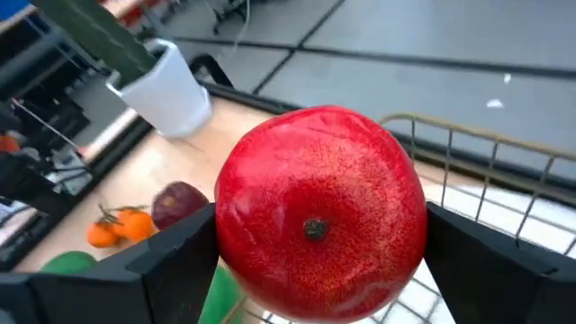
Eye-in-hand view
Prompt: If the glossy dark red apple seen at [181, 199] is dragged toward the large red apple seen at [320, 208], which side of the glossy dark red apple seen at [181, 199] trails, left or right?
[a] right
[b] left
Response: [b] left

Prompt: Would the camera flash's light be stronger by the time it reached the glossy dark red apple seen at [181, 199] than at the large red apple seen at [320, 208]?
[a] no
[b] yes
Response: [a] no

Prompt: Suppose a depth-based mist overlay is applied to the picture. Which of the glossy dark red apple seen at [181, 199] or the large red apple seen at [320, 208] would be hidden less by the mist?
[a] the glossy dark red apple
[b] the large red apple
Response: [b] the large red apple

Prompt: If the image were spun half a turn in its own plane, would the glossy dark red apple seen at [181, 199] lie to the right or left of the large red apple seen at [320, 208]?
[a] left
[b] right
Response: [b] right

